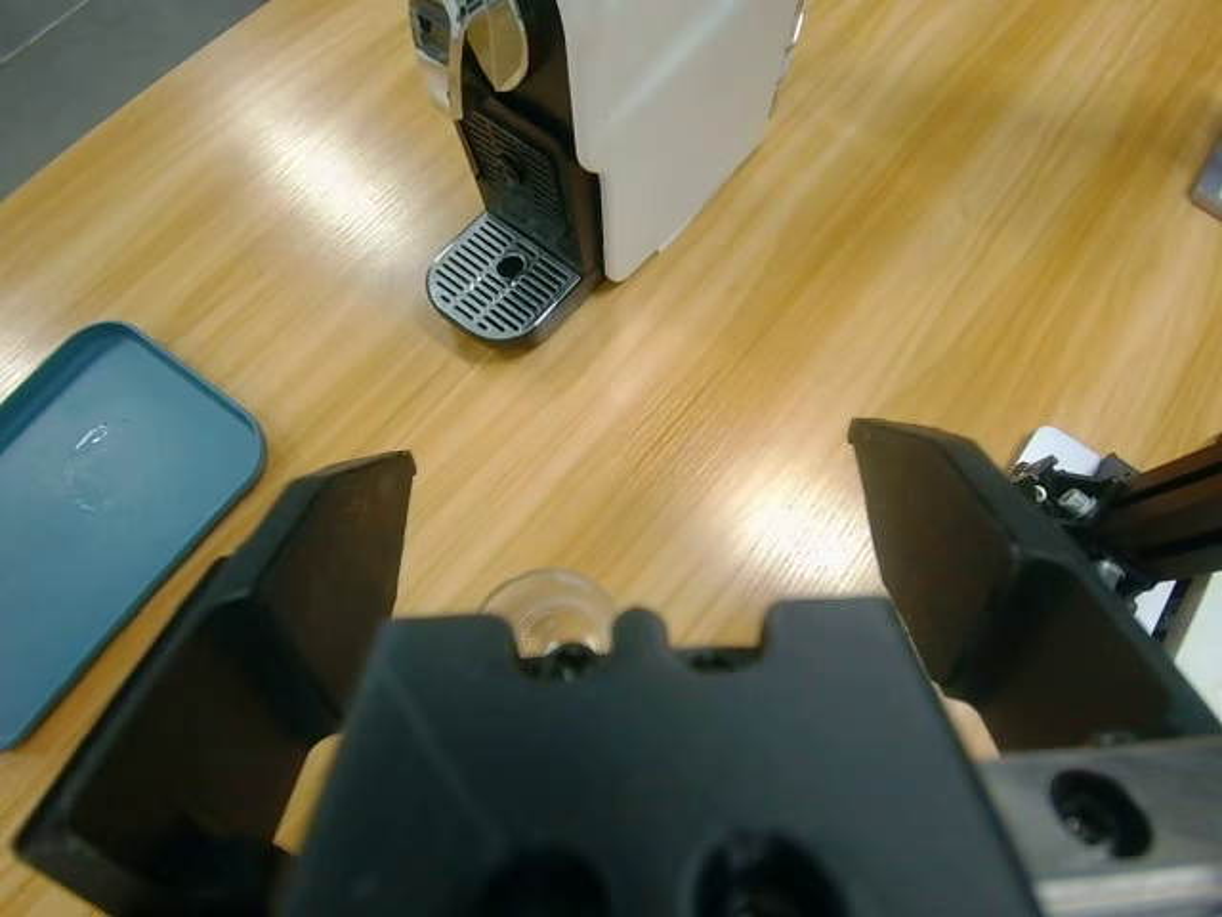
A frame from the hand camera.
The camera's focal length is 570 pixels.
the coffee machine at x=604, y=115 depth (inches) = 10.3
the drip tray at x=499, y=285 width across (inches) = 3.3
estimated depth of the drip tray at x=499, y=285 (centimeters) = 36.1
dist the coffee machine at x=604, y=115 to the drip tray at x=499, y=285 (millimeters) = 129
